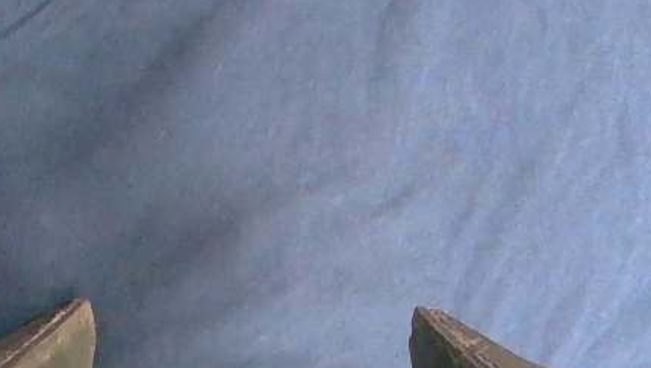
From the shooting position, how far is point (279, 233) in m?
0.181

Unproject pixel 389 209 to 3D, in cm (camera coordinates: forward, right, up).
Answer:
(20.9, 2.0, -0.8)

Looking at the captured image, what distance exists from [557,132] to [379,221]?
0.099m

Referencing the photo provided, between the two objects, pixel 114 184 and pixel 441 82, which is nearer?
pixel 114 184

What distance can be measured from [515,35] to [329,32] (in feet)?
0.280

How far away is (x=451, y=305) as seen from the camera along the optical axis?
0.241 m

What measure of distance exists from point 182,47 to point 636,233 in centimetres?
25.4

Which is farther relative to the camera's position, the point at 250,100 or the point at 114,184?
the point at 250,100

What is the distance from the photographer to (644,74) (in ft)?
1.001

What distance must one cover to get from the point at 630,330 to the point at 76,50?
0.312 metres

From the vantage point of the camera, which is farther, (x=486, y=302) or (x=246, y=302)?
(x=486, y=302)

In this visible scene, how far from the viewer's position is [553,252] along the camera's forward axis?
0.916ft

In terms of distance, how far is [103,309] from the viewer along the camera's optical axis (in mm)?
148

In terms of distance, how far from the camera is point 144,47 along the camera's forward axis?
146 mm

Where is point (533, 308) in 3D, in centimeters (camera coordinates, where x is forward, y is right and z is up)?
(27.8, 8.6, -5.2)

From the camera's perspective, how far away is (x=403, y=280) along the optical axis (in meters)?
0.220

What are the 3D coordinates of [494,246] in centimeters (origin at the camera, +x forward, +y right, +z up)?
(25.2, 6.3, -2.4)

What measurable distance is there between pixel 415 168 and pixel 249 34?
77mm

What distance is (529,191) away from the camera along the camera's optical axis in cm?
26.0

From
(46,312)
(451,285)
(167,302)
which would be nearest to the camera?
(46,312)

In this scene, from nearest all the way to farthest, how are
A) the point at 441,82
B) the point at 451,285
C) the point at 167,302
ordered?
the point at 167,302
the point at 441,82
the point at 451,285

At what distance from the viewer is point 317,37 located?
17.9 centimetres
